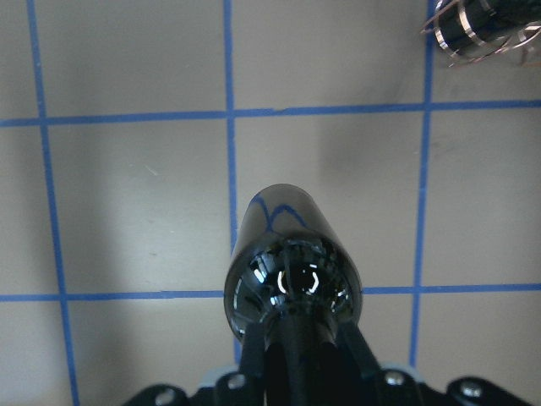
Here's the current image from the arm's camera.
From where the picture was taken, the surface at (475, 244) is about 51 cm away.
In the comparison between the surface at (186, 126) and the surface at (352, 280), the closer to the camera is the surface at (352, 280).
The surface at (363, 35) sits deeper in the scene than the surface at (265, 221), by 24 cm.
As far as I can tell, the surface at (169, 275) is 53 cm from the camera.
The scene depth at the surface at (363, 147) is 50 cm.
The Euclidean distance from the surface at (363, 35) to the surface at (265, 221) measures 34 cm.
